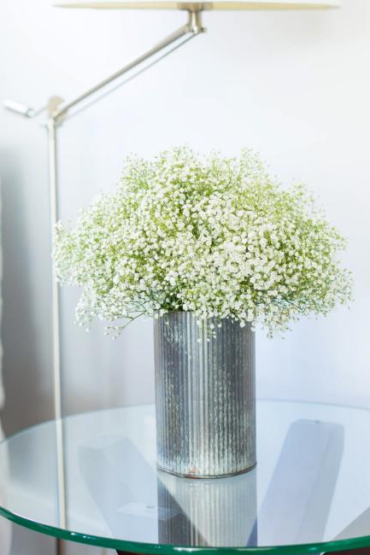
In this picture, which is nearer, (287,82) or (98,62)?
(287,82)

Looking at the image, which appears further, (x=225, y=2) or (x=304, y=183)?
(x=304, y=183)

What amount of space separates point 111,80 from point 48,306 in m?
0.59

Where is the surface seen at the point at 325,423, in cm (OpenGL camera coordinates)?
(18, -19, -118)

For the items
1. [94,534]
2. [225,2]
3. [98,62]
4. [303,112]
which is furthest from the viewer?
[98,62]

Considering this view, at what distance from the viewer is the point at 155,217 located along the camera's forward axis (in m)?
0.94

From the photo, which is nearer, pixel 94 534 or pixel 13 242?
pixel 94 534

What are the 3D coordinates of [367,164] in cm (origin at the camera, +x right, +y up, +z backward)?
(25, 15, -123)

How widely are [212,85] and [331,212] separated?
0.30m

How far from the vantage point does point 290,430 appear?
1.16 m

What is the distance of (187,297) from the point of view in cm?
92

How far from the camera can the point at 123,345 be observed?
161 centimetres

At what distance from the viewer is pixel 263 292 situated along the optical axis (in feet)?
3.11

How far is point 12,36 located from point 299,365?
2.98 ft

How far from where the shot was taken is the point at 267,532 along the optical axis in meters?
0.85

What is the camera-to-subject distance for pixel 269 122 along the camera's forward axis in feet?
4.41

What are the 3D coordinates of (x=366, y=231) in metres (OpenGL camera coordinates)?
(0.25, 0.06, -1.24)

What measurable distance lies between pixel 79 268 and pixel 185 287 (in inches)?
5.2

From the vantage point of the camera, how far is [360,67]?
1226mm

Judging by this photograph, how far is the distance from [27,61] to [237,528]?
3.83 ft

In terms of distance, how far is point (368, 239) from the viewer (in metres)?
1.24

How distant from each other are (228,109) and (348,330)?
0.39 m

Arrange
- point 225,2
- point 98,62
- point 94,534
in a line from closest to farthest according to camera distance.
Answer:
point 94,534, point 225,2, point 98,62
